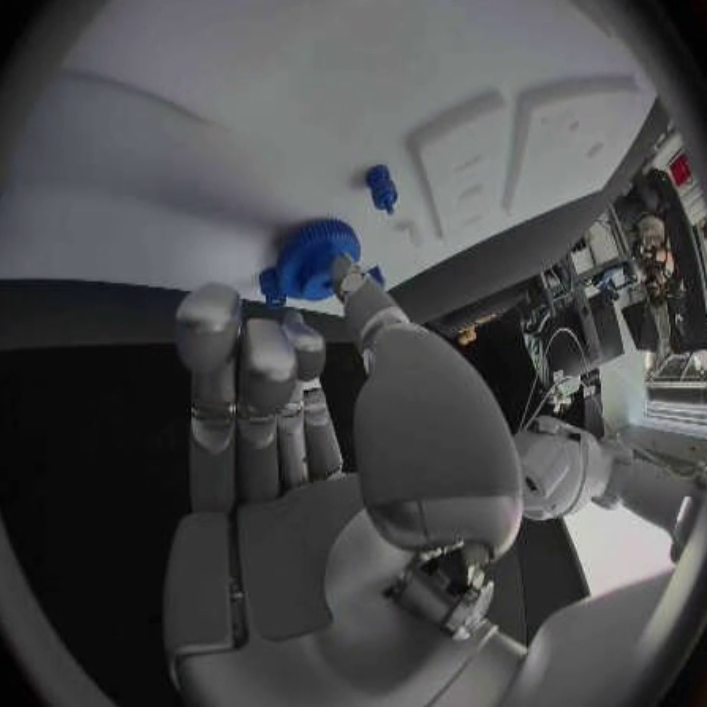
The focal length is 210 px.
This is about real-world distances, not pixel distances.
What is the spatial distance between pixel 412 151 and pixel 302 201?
0.061m

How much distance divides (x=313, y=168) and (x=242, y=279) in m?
0.092

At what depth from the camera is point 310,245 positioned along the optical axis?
11.9 centimetres

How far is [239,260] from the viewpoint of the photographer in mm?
124

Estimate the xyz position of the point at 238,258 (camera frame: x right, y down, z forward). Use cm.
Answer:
(-7.5, -5.0, 12.2)

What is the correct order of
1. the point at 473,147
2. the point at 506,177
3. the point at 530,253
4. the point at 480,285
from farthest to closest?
1. the point at 480,285
2. the point at 530,253
3. the point at 506,177
4. the point at 473,147

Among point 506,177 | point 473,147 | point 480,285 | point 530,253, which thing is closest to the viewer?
point 473,147

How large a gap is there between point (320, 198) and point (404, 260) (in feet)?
0.396

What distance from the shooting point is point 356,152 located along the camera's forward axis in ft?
0.273

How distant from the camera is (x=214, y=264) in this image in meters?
0.117

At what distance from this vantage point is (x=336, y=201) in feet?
0.360

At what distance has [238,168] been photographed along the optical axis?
7.0 centimetres

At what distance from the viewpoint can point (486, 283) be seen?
0.416 meters

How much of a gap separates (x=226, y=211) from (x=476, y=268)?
34.8cm

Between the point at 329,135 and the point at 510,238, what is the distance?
274 millimetres

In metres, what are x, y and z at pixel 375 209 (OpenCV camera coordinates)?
(0.015, -0.074, 0.125)

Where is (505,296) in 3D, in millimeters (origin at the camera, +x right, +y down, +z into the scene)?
(887, -265, 1047)

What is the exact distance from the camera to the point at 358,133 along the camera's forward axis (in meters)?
0.074

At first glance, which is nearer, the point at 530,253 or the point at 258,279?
the point at 258,279

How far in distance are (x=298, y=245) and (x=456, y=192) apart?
105 millimetres

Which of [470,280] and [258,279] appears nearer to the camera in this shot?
[258,279]

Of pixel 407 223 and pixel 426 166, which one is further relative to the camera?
pixel 407 223

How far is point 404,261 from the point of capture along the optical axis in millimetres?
207
